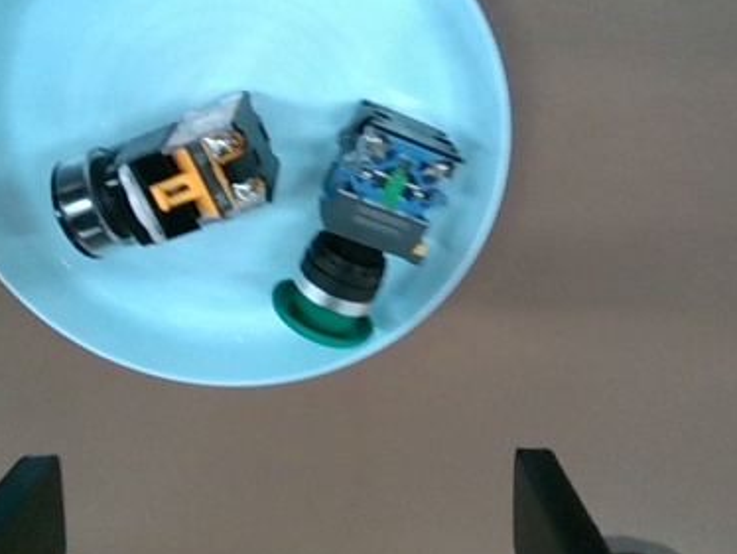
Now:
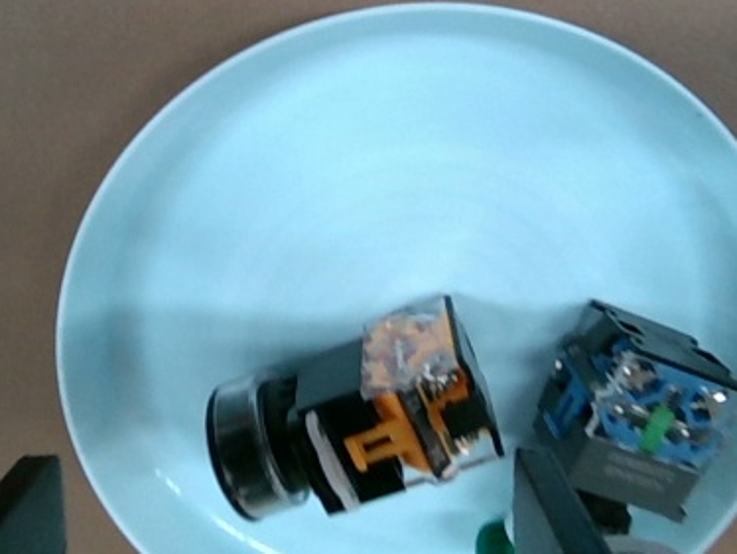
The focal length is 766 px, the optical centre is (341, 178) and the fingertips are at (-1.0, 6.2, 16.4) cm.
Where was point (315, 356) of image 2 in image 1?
[139, 136]
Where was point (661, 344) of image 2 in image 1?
[403, 127]
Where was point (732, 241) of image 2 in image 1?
[465, 55]
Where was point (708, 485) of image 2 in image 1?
[436, 236]
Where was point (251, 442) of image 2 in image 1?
[86, 200]
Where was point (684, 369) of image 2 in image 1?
[417, 144]
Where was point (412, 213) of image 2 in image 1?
[217, 24]
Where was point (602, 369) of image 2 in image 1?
[355, 144]
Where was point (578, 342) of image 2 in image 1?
[348, 131]
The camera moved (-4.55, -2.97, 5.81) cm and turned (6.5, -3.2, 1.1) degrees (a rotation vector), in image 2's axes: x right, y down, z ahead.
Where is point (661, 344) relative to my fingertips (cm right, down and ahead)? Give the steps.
Match in image 1: (403, 127)
Lens distortion: small
With the camera's turn undone = (403, 127) rotated by (-6.5, 3.2, -1.1) degrees = (446, 212)
Parallax in x = 446 - 661 = -215 px
Pixels from centre = 446 - 341 = 105 px
Depth = (focal length * move right - pixels from centre * move ahead) / parallax = (766 * (-4.55) - 105 * 5.81) / (-215) = (-3485.3 - 610.05) / (-215) = -4095.35 / (-215) = 19.0 cm
Right of the camera = (x - centre x) * depth / focal length = (661 - 341) * 19.0 / 766 = 7.9 cm
Down from the camera = (y - centre y) * depth / focal length = (344 - 178) * 19.0 / 766 = 4.1 cm
Offset = (right, down, depth) - fingertips = (7.9, 4.1, 19.0) - (-1.0, 6.2, 16.4) = (8.9, -2.1, 2.6) cm
Between the fingers? no
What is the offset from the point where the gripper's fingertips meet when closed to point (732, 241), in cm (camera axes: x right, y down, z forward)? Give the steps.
Match in image 1: (465, 55)
Lens distortion: small
With the camera's turn undone = (465, 55) rotated by (-6.5, 3.2, -1.1) degrees = (506, 139)
Parallax in x = 506 - 732 = -226 px
Pixels from centre = 506 - 341 = 165 px
Depth = (focal length * move right - pixels from centre * move ahead) / parallax = (766 * (-4.55) - 165 * 5.81) / (-226) = (-3485.3 - 958.65) / (-226) = -4443.95 / (-226) = 19.7 cm
Right of the camera = (x - centre x) * depth / focal length = (732 - 341) * 19.7 / 766 = 10.1 cm
Down from the camera = (y - centre y) * depth / focal length = (241 - 178) * 19.7 / 766 = 1.6 cm
Offset = (right, down, depth) - fingertips = (10.1, 1.6, 19.7) - (-1.0, 6.2, 16.4) = (11.1, -4.6, 3.3) cm
Between the fingers? no
